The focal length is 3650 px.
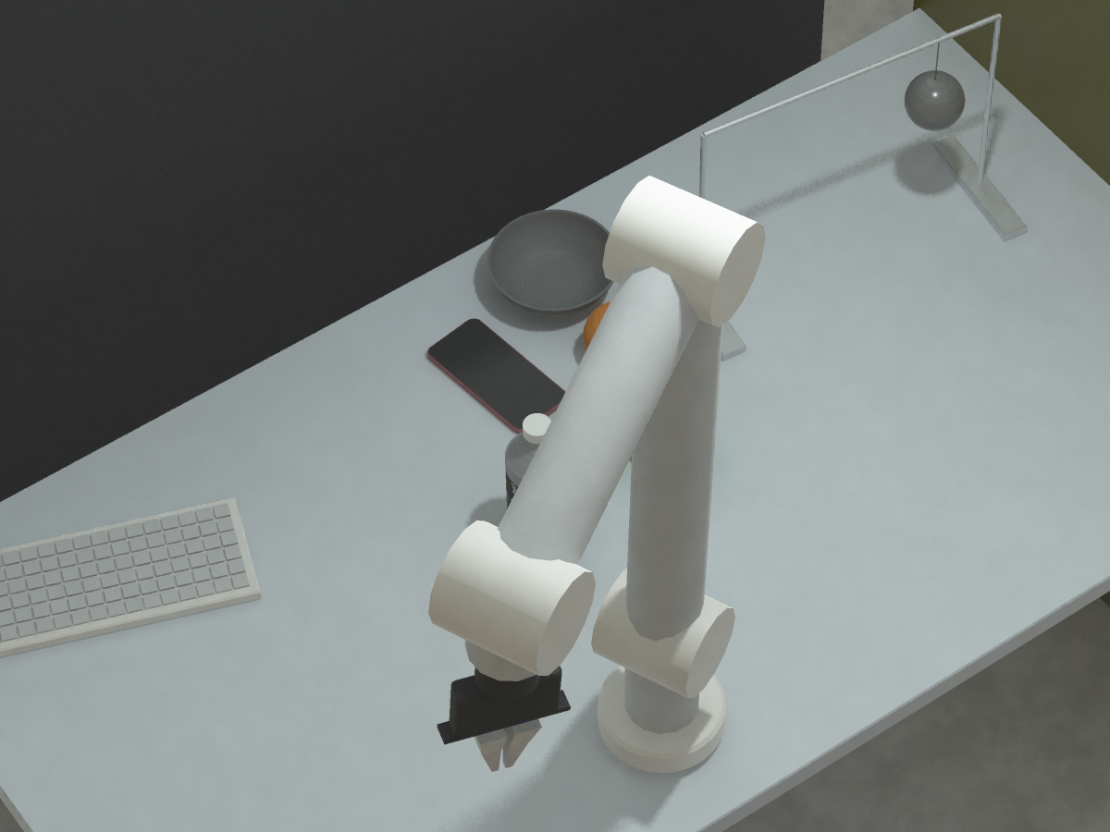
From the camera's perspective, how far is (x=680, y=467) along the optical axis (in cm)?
335.6

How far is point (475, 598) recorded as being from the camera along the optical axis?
3086 millimetres

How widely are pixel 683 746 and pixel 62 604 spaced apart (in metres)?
0.674

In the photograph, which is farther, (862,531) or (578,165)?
(578,165)

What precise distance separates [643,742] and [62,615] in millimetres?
629

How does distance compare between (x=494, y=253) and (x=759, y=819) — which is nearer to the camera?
(x=494, y=253)

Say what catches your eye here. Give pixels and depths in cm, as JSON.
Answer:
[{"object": "keyboard", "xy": [124, 576], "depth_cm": 384.1}, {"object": "bowl", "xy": [550, 263], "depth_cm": 411.4}]

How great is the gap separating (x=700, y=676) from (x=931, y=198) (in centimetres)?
81.8

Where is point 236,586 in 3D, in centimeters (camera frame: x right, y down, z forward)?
(-33.5, 17.9, 383.1)

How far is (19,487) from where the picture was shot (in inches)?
168.18

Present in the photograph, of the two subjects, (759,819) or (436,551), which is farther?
(759,819)

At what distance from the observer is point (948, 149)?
420.1 cm

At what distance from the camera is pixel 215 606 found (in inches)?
150.77

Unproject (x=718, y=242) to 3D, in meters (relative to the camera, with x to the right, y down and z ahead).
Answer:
(0.140, -0.149, 3.130)

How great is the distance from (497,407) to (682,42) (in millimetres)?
698

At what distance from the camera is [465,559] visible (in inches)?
121.79

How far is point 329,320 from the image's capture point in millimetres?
4419

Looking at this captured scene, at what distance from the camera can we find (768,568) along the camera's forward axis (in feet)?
12.654
